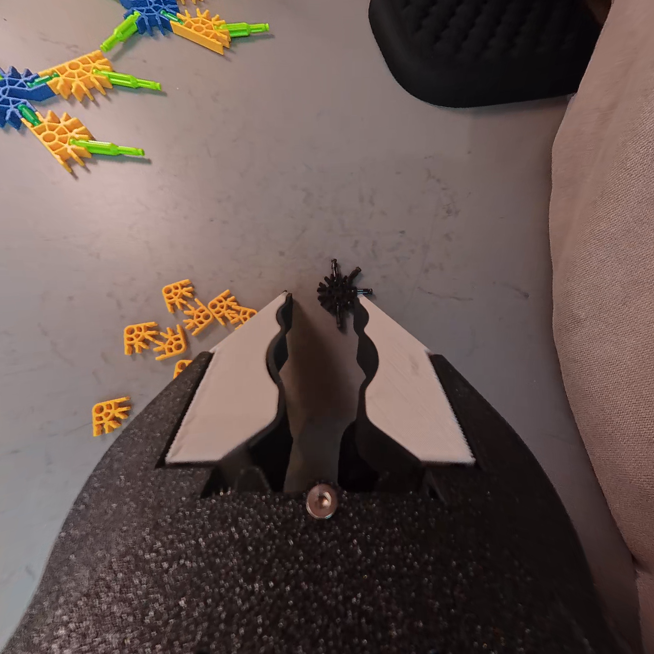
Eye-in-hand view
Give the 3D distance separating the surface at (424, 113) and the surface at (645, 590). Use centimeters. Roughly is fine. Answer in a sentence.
A straight line from the surface at (424, 113) to the surface at (645, 590) would be 31 centimeters long.
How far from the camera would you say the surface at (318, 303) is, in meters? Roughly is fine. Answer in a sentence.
Seen from the camera, the surface at (318, 303) lies at a depth of 0.16 meters.
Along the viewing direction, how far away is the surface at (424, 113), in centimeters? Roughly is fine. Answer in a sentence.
The z-distance from the camera to the surface at (424, 113) is 20 centimeters.
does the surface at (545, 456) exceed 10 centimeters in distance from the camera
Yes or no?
yes
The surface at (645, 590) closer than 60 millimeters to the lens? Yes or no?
no
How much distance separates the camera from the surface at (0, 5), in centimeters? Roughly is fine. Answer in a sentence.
The camera sees the surface at (0, 5) at a depth of 17 centimeters.
